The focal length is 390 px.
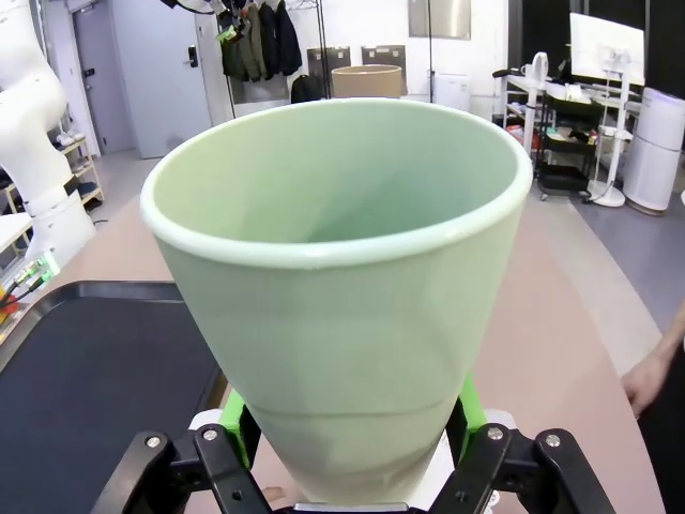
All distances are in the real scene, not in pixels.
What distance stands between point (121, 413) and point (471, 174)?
27.4 centimetres

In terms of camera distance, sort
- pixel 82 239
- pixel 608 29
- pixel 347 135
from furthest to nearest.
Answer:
pixel 608 29, pixel 82 239, pixel 347 135

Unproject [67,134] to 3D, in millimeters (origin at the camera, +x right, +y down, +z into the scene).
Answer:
(-2351, -1147, 2565)

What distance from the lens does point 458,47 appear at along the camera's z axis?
3.264 meters

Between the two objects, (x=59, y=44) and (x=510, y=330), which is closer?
(x=510, y=330)

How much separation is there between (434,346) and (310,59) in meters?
3.963

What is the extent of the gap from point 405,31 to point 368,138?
3898mm

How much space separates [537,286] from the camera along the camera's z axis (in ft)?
1.056

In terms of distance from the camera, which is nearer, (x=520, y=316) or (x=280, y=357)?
(x=280, y=357)

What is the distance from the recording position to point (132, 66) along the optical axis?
10.408 feet

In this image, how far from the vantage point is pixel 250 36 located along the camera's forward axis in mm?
3049

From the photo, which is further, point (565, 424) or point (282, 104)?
point (282, 104)

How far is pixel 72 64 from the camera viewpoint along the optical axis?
3394mm

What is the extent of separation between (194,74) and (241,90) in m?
0.611

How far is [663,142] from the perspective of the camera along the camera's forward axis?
1.820m

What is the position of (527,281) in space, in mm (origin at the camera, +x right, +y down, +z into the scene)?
(168, 11, 328)

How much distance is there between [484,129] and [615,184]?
3200 millimetres

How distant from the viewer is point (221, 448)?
3.54 inches

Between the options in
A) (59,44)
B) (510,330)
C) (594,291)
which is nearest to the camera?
(510,330)

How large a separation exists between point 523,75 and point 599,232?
148.2 cm

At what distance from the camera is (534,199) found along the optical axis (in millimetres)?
2366

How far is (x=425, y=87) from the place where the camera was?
3.547 meters

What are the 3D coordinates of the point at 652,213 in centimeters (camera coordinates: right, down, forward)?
(221.2, -39.6, 212.3)
